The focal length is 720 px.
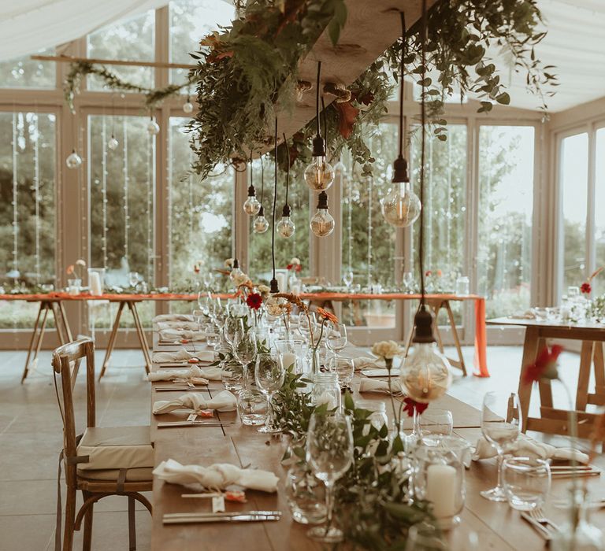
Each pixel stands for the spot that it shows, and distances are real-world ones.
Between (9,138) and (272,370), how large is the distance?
8.31m

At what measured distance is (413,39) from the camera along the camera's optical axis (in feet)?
7.88

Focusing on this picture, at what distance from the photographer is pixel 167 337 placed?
184 inches

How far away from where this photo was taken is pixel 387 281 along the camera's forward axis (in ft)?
33.2

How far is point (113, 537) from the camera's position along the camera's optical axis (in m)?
3.53

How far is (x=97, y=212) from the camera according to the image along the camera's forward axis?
9578mm

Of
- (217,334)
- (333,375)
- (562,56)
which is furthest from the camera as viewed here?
(562,56)

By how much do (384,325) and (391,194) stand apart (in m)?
8.19

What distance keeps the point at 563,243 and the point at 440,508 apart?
9311mm

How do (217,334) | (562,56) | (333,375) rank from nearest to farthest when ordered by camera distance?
(333,375) → (217,334) → (562,56)

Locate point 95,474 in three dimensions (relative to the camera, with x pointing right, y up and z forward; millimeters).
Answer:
(-817, -786, 2852)

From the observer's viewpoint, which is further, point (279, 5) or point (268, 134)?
point (268, 134)

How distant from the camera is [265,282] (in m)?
9.51

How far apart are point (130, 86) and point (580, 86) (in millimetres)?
5498

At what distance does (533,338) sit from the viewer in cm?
557

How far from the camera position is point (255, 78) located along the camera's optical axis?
2297mm

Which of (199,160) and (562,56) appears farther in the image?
(562,56)

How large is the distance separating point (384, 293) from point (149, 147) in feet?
12.4

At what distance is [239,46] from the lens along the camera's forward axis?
2236 millimetres

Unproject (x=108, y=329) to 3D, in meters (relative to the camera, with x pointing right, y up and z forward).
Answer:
(-2.55, -0.71, 9.48)

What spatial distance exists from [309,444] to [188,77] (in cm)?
252

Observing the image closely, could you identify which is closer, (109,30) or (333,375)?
(333,375)

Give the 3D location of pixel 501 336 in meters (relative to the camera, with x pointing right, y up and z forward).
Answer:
(2.83, -0.87, 10.27)
